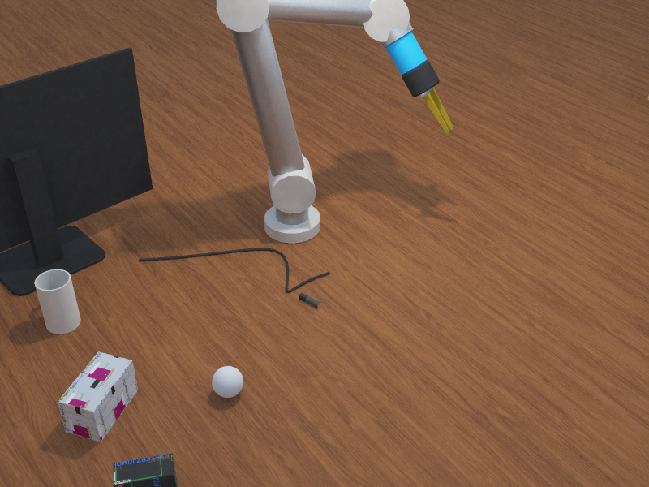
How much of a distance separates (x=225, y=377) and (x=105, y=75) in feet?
2.32

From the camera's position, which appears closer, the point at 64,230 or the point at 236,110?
the point at 64,230

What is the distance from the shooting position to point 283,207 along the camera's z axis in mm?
1809

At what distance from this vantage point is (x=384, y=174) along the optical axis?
2.11 m

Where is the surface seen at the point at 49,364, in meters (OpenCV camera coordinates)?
(-0.526, 0.231, 1.543)

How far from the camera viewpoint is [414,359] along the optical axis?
5.095ft

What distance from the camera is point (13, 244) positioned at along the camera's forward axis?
1.73 metres

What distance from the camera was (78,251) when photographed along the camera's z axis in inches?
71.68

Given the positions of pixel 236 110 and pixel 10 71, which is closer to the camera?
pixel 236 110

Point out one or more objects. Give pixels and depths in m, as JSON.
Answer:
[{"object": "monitor", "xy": [66, 163], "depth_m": 1.728}]

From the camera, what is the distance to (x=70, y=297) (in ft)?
5.19

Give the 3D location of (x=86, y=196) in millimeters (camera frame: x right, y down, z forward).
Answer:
(-532, -106, 1798)

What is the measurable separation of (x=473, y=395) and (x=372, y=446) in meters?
0.22

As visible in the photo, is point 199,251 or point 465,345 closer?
point 465,345

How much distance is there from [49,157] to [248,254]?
18.72 inches

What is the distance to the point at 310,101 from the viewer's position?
2461 millimetres

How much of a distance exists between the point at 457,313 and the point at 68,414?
2.564 feet

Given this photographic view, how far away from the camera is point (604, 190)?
6.713 feet
